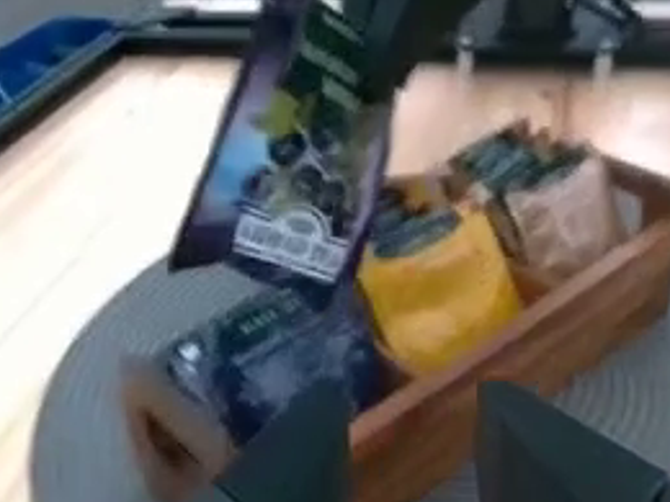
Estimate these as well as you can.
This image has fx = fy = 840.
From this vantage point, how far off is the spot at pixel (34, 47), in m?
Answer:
3.002 m
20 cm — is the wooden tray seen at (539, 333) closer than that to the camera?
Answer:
no
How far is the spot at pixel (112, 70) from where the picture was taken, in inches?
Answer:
28.8 in
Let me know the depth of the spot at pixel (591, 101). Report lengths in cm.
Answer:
61.2 cm
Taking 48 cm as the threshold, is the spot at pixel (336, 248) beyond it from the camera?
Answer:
no
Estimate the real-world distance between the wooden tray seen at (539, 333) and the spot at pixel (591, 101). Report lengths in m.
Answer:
0.343 m
